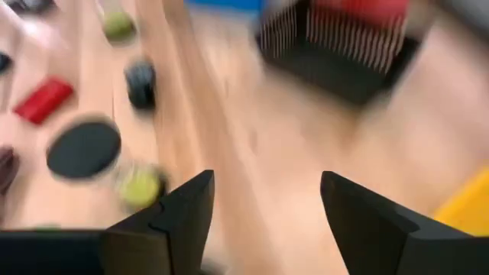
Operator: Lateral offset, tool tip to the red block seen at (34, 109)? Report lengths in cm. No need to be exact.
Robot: Left by 26 cm.
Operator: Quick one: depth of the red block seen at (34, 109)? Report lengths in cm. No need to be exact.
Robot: Roughly 29 cm.
